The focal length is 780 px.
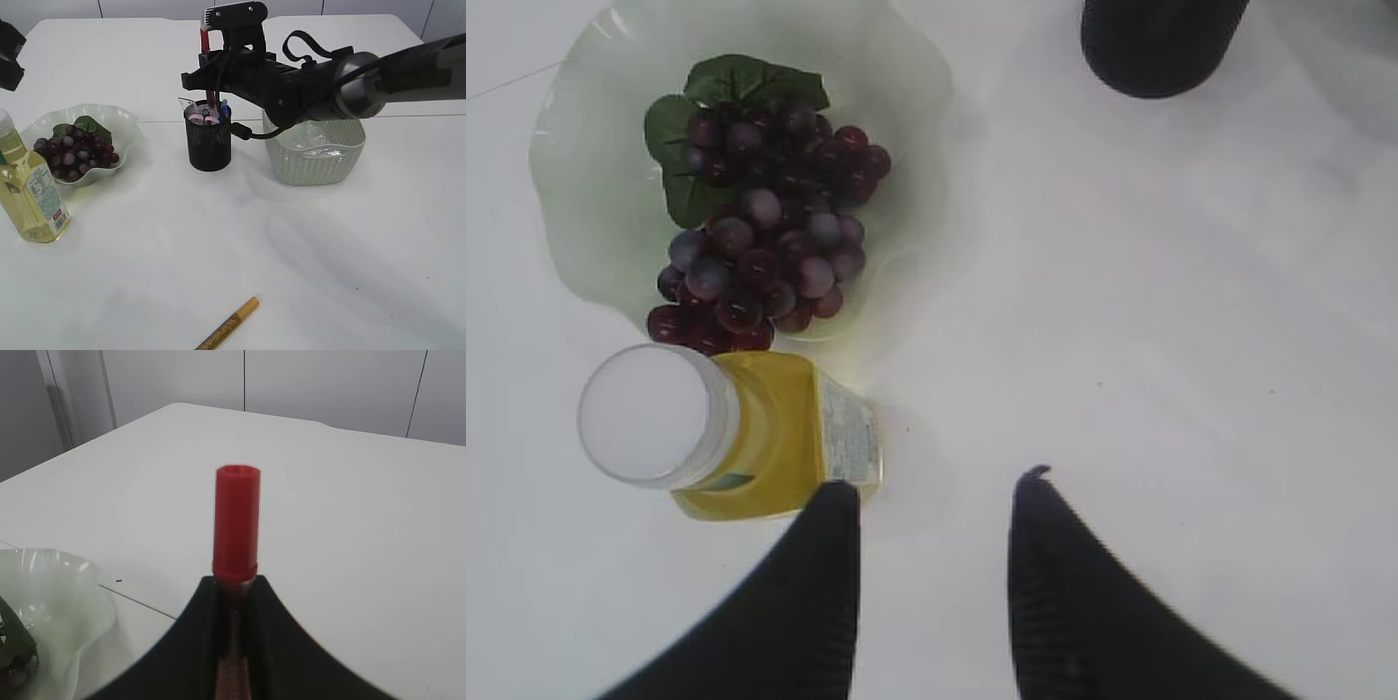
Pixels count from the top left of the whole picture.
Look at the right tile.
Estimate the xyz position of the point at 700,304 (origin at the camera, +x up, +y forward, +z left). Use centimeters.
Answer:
(2.0, 33.6, 9.9)

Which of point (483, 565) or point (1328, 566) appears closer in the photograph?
point (1328, 566)

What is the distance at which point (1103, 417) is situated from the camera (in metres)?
0.398

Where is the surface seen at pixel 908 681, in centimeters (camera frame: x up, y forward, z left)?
(-16.0, 38.5, 1.1)

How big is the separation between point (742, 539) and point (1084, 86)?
305mm

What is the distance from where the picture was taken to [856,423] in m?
0.347

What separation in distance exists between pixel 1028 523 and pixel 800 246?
0.854 ft

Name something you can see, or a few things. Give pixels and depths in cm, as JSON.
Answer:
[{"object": "bottle", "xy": [751, 445], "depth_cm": 24.5}]

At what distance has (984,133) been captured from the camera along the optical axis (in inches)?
17.09

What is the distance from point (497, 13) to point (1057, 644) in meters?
0.547

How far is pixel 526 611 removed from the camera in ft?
1.360

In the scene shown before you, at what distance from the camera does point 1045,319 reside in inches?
16.15

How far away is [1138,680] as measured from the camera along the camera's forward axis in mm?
71

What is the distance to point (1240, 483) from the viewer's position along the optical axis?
38.5cm

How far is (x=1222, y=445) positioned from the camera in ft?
1.275

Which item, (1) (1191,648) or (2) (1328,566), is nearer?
(1) (1191,648)

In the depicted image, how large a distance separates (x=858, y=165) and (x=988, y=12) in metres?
0.133

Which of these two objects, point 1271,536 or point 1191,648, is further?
point 1271,536
